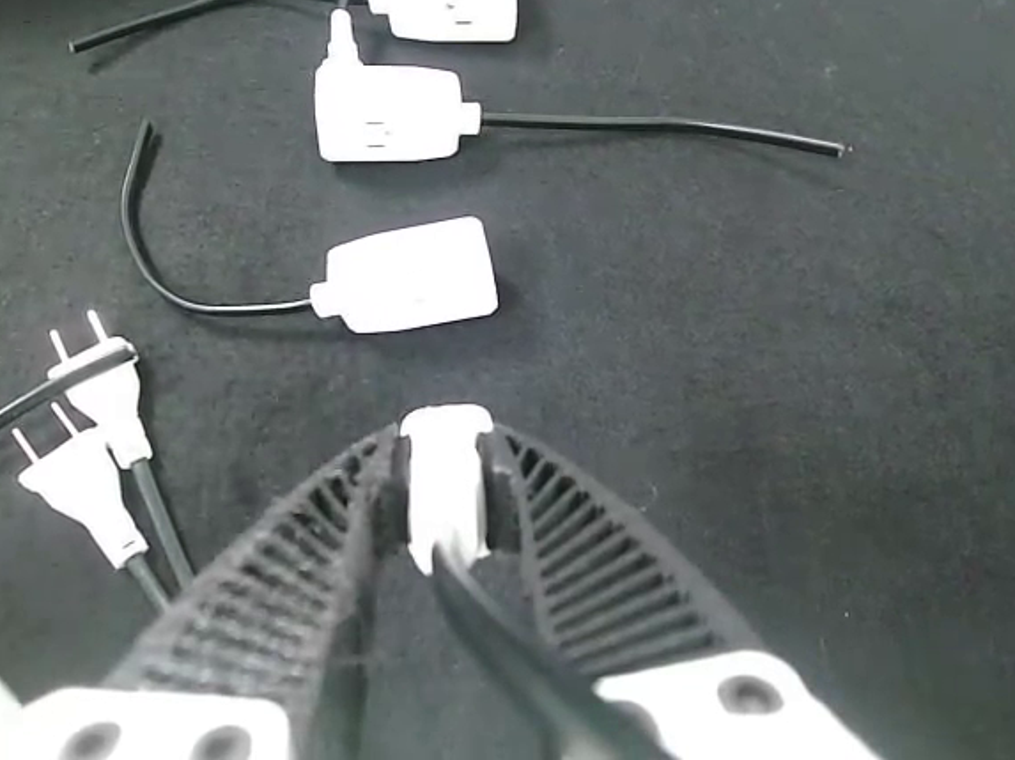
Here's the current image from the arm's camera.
**Question:** What distance is there between the smooth white plug located at (417,277) and the white corded block located at (447,489)?
**Answer:** Roughly 12.3 centimeters

**Question:** From this photo, how wide is the smooth white plug located at (417,277)?
**Answer:** Roughly 3.0 centimeters

**Question:** How long is the smooth white plug located at (417,277), as best you can tell?
**Answer:** Roughly 5.6 centimeters

